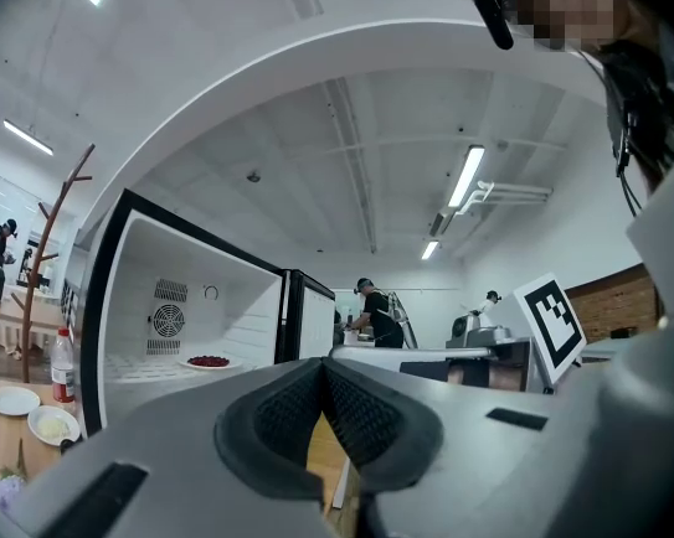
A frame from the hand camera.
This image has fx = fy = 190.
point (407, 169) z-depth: 2.7 metres
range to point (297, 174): 2.8 metres
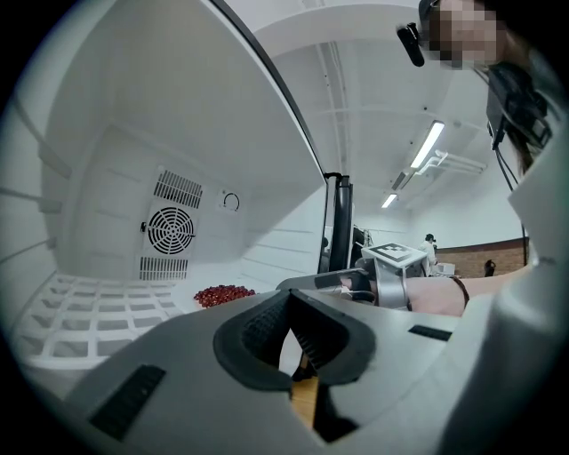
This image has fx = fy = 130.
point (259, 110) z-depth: 0.1 metres
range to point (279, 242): 0.3 metres
